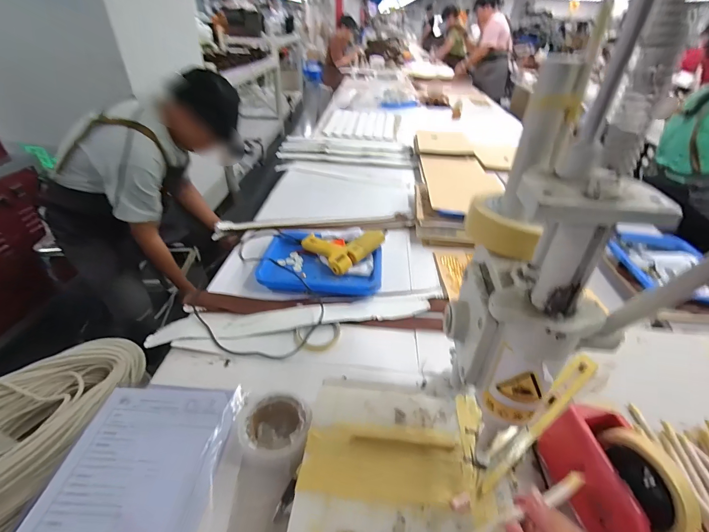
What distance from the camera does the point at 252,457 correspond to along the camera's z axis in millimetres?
449

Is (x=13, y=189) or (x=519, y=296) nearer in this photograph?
(x=519, y=296)

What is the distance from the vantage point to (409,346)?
66.1 centimetres

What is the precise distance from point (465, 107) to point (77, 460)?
2.202 m

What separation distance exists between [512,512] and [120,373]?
876 millimetres

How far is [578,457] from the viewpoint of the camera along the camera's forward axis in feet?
1.248

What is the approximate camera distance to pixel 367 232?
33.88 inches

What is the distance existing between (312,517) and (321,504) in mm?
15

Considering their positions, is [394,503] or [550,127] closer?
[550,127]

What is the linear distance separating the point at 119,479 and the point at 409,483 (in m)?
0.385

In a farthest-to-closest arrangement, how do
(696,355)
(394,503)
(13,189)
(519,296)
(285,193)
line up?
1. (13,189)
2. (285,193)
3. (696,355)
4. (394,503)
5. (519,296)

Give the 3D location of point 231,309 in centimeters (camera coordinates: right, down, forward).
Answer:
(-26.3, 9.3, 73.5)

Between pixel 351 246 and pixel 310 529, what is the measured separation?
0.559 m

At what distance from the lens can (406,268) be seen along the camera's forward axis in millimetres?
864

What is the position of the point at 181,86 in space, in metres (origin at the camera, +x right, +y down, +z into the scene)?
(-0.491, -0.510, 0.976)

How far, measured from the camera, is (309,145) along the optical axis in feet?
5.052

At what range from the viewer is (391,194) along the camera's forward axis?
1.282 meters

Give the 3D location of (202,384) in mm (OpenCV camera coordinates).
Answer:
(-261, 203, 590)

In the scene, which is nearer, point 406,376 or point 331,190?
point 406,376

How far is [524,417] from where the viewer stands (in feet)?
1.058

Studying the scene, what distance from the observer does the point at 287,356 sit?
2.052ft

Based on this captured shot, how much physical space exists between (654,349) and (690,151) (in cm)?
144.4

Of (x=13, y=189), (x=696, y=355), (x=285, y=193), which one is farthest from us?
(x=13, y=189)
